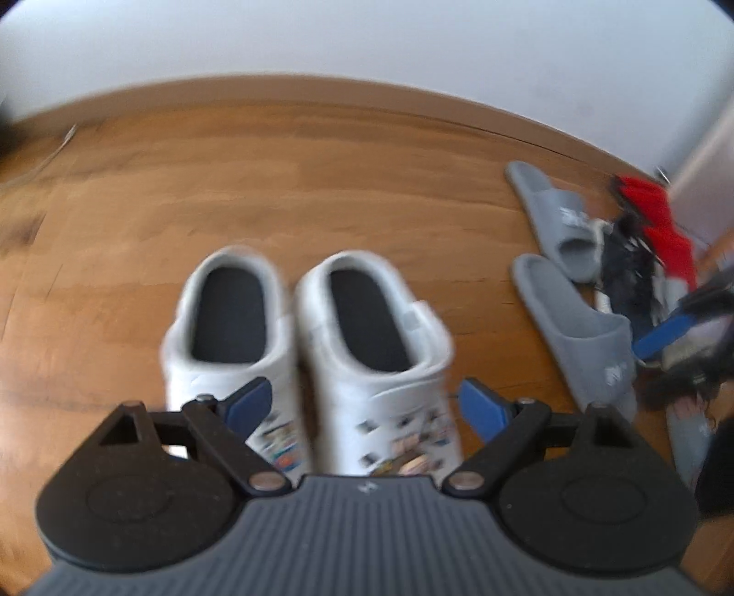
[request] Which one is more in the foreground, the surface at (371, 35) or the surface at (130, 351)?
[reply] surface at (130, 351)
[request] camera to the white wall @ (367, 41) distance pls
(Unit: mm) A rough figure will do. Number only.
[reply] 423
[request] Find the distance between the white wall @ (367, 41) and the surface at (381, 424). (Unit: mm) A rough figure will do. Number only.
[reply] 549
